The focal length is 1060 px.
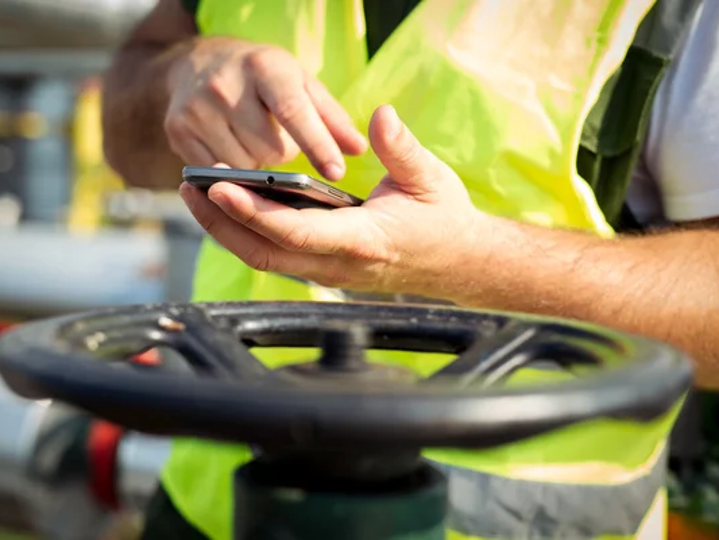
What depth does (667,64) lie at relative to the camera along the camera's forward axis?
1.05m

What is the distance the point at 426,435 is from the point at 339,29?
75cm

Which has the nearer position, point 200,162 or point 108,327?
point 108,327

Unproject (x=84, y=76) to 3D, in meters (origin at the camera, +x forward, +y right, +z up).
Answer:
(10.17, -2.65, 1.86)

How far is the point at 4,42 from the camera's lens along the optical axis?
230 inches

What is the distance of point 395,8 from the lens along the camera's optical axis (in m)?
1.15

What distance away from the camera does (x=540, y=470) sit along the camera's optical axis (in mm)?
1010

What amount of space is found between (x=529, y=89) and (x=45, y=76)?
12.2m

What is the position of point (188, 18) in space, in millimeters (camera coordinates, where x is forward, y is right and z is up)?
(1447, -235, 344)

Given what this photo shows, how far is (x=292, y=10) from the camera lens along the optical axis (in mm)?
1169

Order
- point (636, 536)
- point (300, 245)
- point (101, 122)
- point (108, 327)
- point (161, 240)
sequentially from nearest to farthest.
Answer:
point (108, 327), point (300, 245), point (636, 536), point (101, 122), point (161, 240)

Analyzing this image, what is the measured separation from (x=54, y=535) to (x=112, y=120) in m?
1.42

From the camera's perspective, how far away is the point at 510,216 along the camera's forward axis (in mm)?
1081

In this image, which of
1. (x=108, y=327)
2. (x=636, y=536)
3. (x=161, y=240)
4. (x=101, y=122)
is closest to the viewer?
(x=108, y=327)

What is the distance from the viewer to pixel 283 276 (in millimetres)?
1155

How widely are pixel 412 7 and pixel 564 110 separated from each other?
21 centimetres

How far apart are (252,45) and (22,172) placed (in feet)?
46.3

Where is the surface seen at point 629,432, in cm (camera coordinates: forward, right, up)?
(101, 26, -15)

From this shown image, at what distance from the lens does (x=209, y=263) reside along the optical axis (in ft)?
4.30

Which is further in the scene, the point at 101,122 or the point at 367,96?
the point at 101,122

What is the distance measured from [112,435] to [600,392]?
2.23 meters

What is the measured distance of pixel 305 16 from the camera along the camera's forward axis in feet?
3.80

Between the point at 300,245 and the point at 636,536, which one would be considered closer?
the point at 300,245
